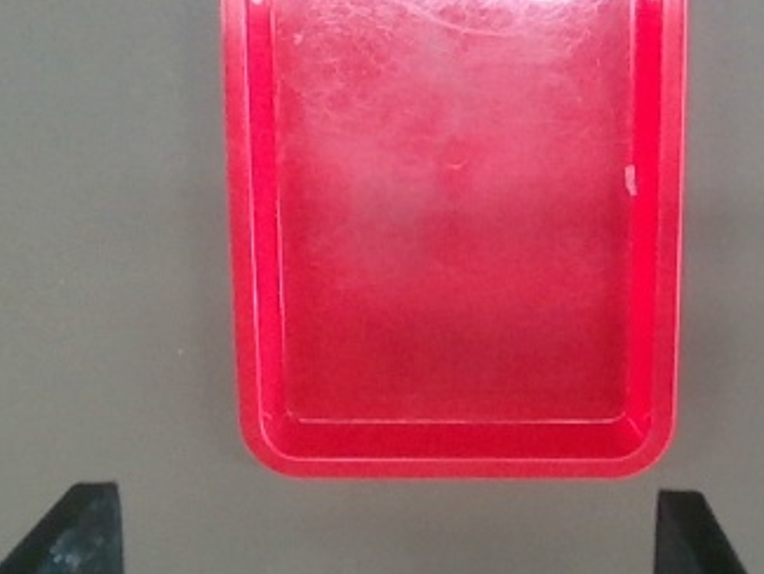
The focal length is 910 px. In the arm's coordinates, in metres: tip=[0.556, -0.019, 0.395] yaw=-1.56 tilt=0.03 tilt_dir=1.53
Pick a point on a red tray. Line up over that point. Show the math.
Red tray: pixel (459, 90)
Going straight down, the gripper lands at: (452, 200)
Offset right in the picture: about 0.005 m
Offset up in the picture: about 0.068 m
Picture right, in the arm's axes = (cos(yaw), sin(yaw)) = (cos(-1.56), sin(-1.56)) = (0.011, -1.000)
Picture up, in the arm's axes = (-sin(yaw), cos(yaw)) = (1.000, 0.011)
Move = offset right * picture right + offset up * picture up = 0.005 * (0.011, -1.000) + 0.068 * (1.000, 0.011) = (0.068, -0.004) m
Target = tip + move = (0.556, -0.019) + (0.068, -0.004) = (0.624, -0.023) m
Length of the move = sqrt(0.068^2 + (-0.004)^2) = 0.068 m
Lined up already (within 0.02 m)? 0.068 >= 0.02, so no
